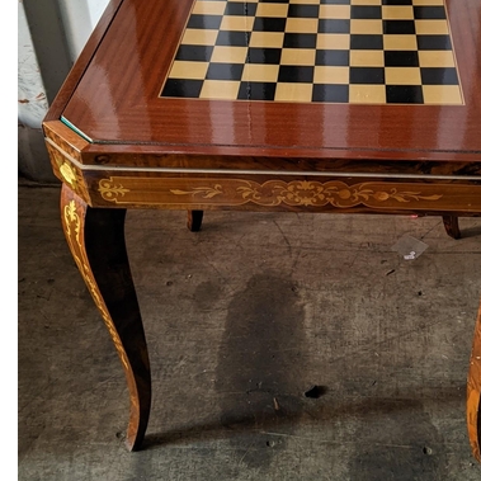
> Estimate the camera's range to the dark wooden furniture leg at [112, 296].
Around 1.84 m.
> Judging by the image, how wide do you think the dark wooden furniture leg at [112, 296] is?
Around 0.06 m.
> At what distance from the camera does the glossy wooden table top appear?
Around 1.69 m.
